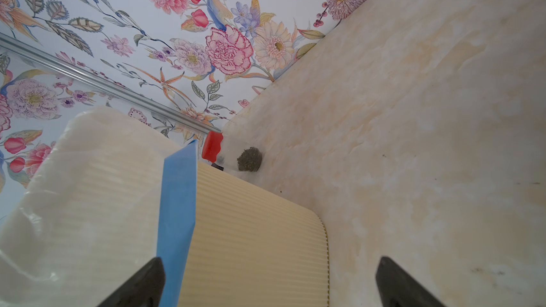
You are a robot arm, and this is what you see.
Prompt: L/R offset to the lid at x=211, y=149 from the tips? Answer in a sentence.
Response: The off-center distance of the lid at x=211, y=149 from the gripper centerline is 13.7cm left.

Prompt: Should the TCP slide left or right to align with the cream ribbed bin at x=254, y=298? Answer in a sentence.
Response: The cream ribbed bin at x=254, y=298 lies to the gripper's left.

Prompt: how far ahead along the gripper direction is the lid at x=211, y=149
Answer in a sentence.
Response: To be level with the lid at x=211, y=149, the gripper must still advance 37.7cm.

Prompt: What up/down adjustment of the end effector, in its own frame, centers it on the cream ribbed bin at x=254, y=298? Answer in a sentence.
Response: The TCP, moving up or down in the tool frame to center on the cream ribbed bin at x=254, y=298, needs to go 12.5cm down.

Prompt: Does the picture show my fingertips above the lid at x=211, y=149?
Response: No.

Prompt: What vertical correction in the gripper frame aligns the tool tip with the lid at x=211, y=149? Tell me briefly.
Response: Move the gripper 12.9cm down.

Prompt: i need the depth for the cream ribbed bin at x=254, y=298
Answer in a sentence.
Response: The camera sees the cream ribbed bin at x=254, y=298 at a depth of 20.9cm.

